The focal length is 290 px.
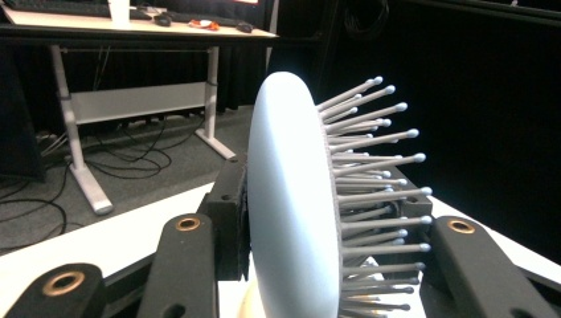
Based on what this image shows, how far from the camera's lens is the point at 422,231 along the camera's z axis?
0.257ft

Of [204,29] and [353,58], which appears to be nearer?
[204,29]

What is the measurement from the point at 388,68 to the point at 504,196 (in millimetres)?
685

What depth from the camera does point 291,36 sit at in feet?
4.877

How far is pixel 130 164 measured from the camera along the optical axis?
1539 millimetres

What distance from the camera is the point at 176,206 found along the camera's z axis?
1.337ft

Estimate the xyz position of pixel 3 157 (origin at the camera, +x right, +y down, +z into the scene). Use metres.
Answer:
(-1.042, -0.008, 1.072)

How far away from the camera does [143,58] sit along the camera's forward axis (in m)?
1.497

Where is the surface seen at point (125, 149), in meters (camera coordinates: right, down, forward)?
(-0.901, -0.058, 1.654)

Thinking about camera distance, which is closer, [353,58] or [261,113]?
[261,113]

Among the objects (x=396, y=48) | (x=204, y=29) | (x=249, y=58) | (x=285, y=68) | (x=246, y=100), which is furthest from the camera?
(x=246, y=100)

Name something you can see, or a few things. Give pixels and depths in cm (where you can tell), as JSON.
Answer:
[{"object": "bristles", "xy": [369, 172]}, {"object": "brush", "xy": [291, 204], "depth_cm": 6.4}]

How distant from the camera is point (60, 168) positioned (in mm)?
1426

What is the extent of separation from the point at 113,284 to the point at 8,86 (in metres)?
1.270

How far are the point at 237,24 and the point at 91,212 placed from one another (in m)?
1.089

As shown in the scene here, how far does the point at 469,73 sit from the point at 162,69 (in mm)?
1466

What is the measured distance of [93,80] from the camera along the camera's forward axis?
1399mm

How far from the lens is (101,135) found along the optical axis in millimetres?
1720
